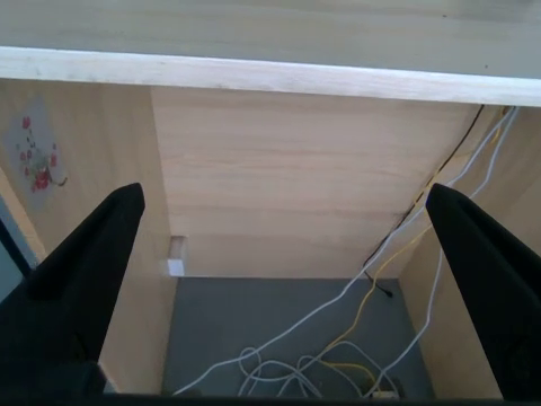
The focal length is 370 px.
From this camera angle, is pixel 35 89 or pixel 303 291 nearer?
pixel 35 89

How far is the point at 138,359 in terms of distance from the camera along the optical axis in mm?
696

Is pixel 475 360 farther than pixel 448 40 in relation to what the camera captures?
Yes

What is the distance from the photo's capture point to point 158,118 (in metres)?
0.708

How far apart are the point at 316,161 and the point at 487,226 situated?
0.725m

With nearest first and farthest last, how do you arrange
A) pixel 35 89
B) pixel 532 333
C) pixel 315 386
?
pixel 532 333, pixel 35 89, pixel 315 386

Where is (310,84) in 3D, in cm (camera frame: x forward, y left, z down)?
(23.2, -2.4, -7.2)

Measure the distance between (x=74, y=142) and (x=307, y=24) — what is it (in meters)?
0.255

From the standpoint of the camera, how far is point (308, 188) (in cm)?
88.2

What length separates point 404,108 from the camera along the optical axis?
2.481 ft

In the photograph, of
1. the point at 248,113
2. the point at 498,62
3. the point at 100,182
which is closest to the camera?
the point at 498,62

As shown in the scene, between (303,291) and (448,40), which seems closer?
(448,40)

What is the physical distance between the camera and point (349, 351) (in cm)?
102.1

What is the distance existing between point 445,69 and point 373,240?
857mm

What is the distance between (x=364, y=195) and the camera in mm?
914

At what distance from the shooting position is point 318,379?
96.9 cm

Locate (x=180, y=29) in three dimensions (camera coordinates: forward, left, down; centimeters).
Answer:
(23.6, 5.7, -10.8)

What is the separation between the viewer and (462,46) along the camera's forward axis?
259 millimetres

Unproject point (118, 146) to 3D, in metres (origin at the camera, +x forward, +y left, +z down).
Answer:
(0.510, 0.210, -0.077)

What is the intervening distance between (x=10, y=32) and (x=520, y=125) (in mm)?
802

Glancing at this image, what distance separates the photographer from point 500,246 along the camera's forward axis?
0.102 meters

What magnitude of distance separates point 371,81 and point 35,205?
0.900 ft

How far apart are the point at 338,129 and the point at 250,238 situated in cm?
38.8
